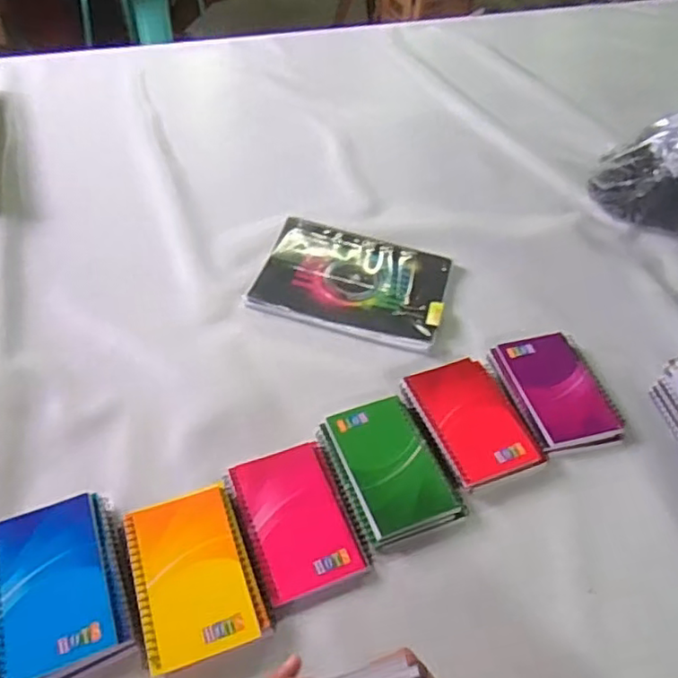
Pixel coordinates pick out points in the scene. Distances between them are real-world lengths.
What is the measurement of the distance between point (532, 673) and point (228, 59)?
3.172 ft

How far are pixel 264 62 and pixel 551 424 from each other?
76.7 centimetres

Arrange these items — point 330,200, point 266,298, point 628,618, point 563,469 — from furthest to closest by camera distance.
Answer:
point 330,200 → point 266,298 → point 563,469 → point 628,618

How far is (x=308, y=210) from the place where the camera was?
817mm

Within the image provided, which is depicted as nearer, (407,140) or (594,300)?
(594,300)

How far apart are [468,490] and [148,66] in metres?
0.844

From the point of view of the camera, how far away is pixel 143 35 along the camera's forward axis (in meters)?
1.854

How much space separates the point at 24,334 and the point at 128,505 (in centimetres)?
23.8

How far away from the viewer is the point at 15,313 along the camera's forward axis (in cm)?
67.1

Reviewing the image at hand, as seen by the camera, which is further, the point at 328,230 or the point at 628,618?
the point at 328,230

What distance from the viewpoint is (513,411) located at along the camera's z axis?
61.5 centimetres

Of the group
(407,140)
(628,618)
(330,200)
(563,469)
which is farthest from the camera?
(407,140)

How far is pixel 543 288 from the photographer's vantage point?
2.469ft

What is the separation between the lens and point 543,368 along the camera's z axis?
649mm

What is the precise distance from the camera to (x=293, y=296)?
71.5cm

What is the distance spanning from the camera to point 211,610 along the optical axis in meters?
0.474

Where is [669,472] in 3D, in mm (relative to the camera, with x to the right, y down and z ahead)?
(316, 127, 594)

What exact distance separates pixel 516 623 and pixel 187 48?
99.9 centimetres

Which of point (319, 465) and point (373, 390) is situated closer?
point (319, 465)

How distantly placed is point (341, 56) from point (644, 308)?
64.4 cm

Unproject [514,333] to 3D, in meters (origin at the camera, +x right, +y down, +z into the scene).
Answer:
(0.197, -0.007, 0.696)

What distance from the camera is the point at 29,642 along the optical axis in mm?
450

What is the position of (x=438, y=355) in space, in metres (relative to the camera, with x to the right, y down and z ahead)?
(0.108, 0.018, 0.674)
